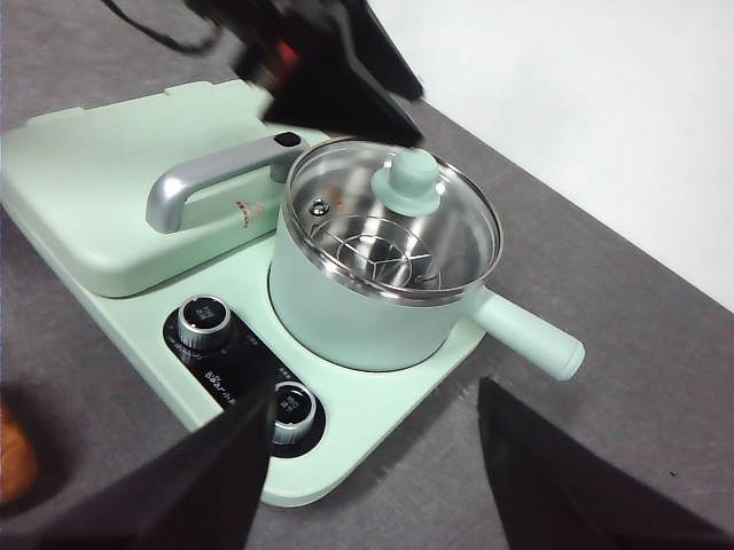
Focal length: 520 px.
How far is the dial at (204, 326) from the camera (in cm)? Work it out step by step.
Real span: about 3.8 cm
Endpoints: (204, 295), (204, 351)
Span in pixels = 351 - 295 = 56 px
Depth = focal length * real span / span in pixels = 520 * 3.8 / 56 = 35.3 cm
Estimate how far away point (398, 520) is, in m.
0.361
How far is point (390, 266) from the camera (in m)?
0.402
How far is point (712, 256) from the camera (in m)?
0.628
